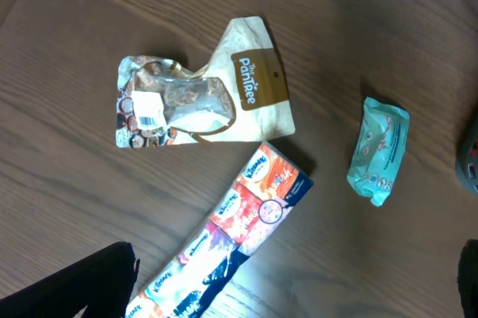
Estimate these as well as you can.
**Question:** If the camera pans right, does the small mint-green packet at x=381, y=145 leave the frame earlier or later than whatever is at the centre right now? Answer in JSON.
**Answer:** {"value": "later"}

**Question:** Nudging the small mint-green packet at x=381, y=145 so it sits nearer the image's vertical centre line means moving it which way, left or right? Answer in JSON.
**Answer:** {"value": "left"}

